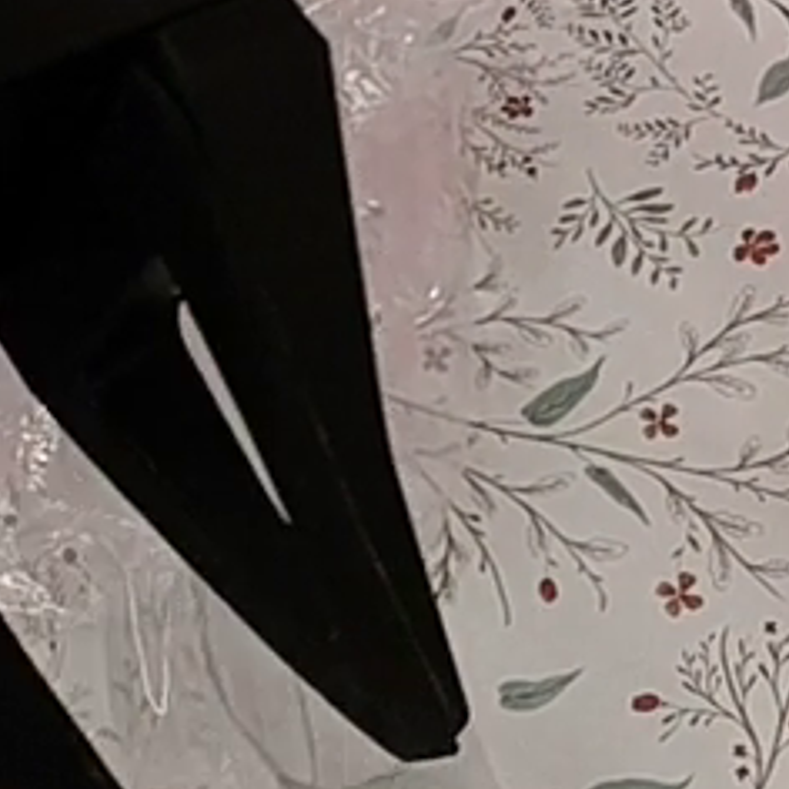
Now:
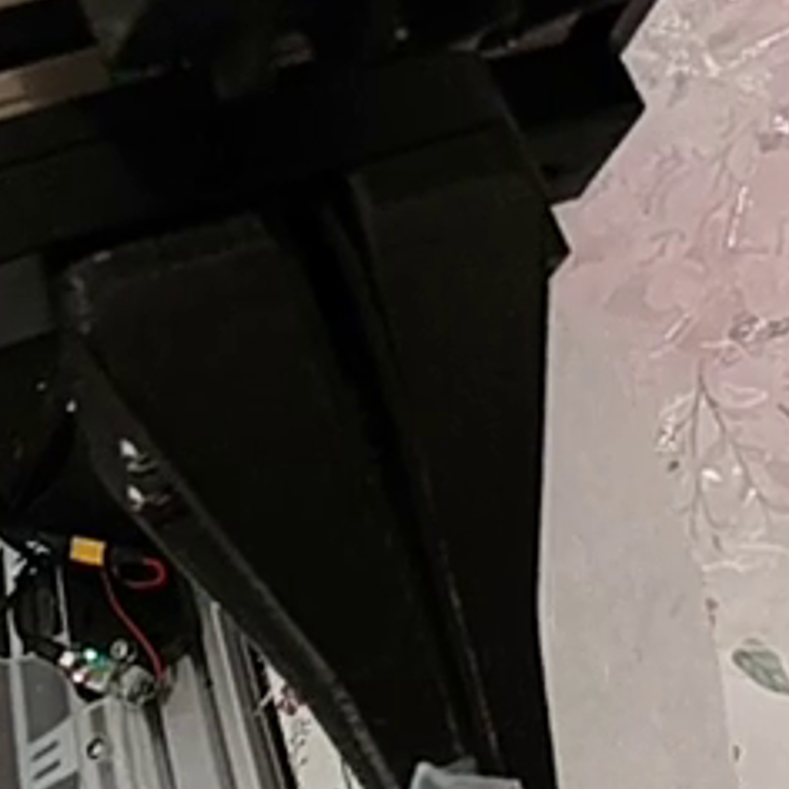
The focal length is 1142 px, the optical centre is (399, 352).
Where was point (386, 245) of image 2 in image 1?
moved
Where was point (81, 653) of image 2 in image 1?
out of view
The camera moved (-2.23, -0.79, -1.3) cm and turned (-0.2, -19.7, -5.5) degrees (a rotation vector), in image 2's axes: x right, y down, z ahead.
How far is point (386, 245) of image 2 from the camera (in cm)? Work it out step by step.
Same point in image 1: it moved, so can't triangulate
Estimated depth ≈ 10.3 cm
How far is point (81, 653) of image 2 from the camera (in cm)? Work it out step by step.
Same point in image 1: out of view, so can't triangulate
Estimated depth ≈ 50.4 cm
